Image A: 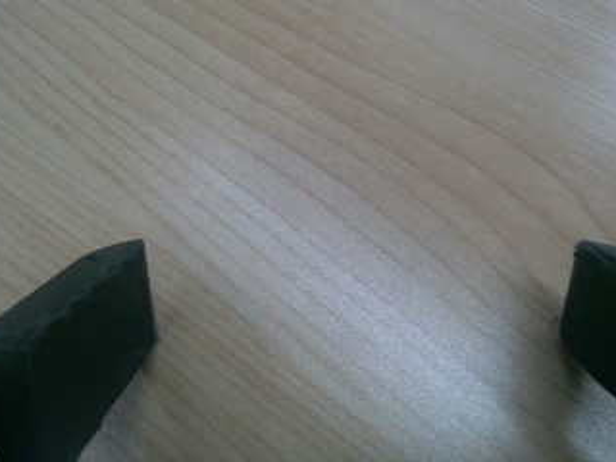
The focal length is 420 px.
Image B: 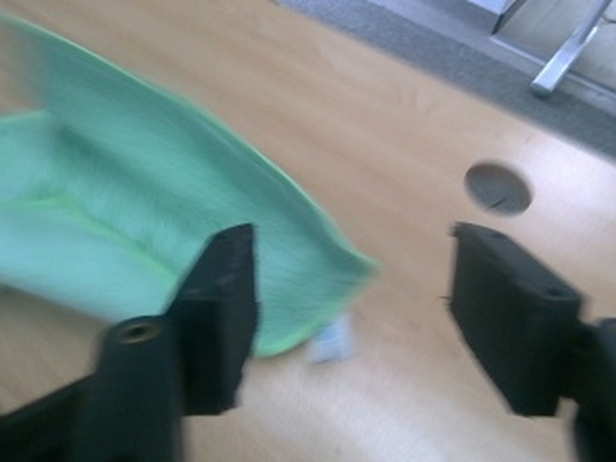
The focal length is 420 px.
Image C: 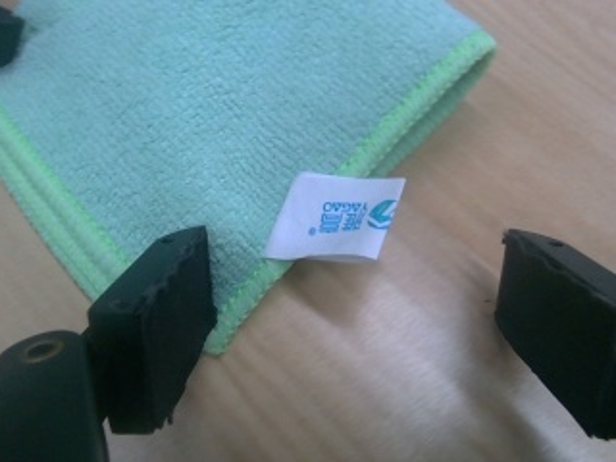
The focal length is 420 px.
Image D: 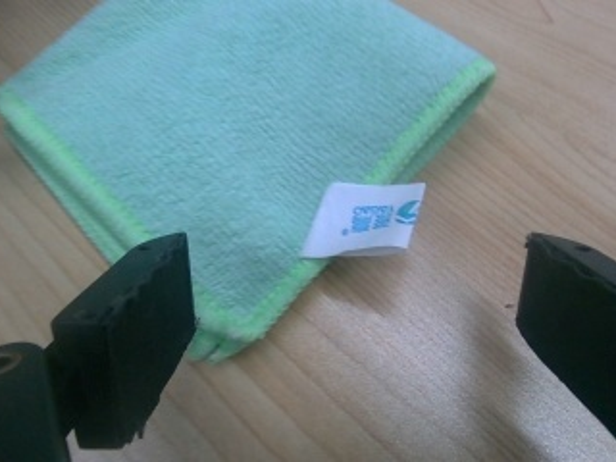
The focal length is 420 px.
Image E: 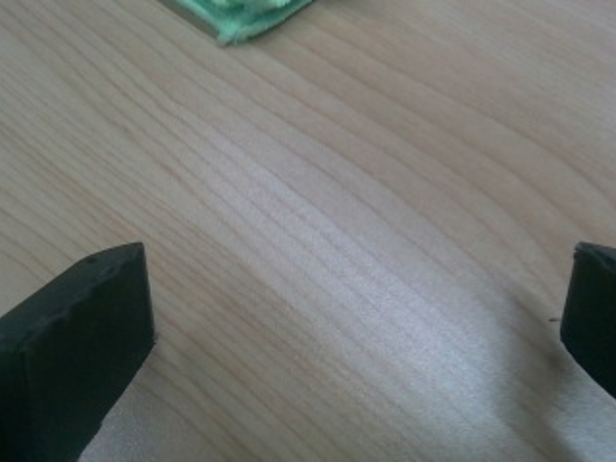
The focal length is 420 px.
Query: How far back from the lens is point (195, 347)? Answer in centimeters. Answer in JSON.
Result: {"answer_cm": 10.6}
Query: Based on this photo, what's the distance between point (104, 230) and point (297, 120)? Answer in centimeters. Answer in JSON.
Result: {"answer_cm": 6.6}
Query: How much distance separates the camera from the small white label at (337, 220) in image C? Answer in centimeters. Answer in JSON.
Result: {"answer_cm": 8.8}
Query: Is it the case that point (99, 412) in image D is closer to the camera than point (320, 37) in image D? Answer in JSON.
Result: {"answer": true}
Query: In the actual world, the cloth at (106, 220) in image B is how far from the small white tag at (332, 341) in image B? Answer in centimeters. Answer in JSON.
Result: {"answer_cm": 15.5}
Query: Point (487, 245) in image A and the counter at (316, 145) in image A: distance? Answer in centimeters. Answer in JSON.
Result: {"answer_cm": 5.4}
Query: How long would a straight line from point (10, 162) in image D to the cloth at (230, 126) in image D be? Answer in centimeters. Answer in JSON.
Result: {"answer_cm": 8.9}
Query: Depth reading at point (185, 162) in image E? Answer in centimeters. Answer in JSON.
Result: {"answer_cm": 12.9}
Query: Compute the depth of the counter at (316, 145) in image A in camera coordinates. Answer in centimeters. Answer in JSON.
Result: {"answer_cm": 12.0}
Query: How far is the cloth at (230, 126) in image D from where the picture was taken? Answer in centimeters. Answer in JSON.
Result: {"answer_cm": 13.2}
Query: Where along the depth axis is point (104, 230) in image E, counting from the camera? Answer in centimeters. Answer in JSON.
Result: {"answer_cm": 12.1}
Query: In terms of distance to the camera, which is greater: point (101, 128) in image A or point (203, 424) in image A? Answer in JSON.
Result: {"answer": "point (101, 128) in image A"}
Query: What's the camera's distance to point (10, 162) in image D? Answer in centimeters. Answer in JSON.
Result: {"answer_cm": 15.6}
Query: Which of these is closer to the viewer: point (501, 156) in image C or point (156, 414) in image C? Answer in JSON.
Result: {"answer": "point (156, 414) in image C"}
